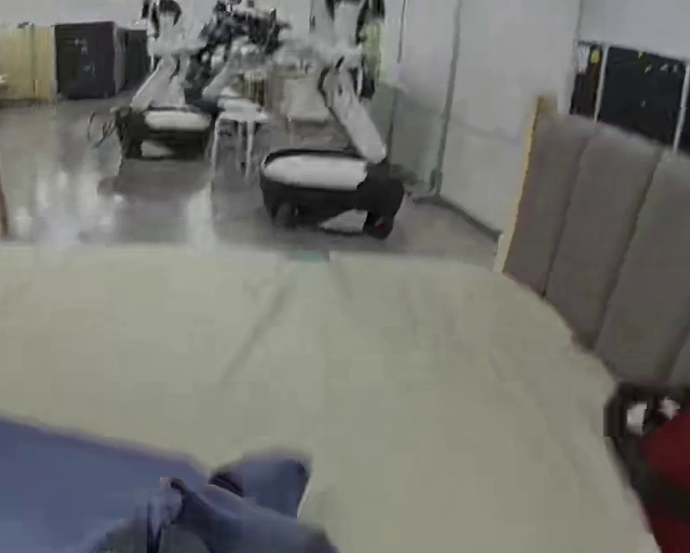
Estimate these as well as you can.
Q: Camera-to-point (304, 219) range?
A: about 7.6 feet
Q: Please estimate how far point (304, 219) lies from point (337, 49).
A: about 2.6 feet
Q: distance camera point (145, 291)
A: about 2.2 feet
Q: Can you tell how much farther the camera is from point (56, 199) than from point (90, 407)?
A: about 6.5 feet
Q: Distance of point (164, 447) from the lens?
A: about 1.3 feet
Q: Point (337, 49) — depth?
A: about 6.7 feet
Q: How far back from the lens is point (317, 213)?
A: about 7.5 feet
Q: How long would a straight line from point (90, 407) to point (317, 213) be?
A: about 6.3 feet
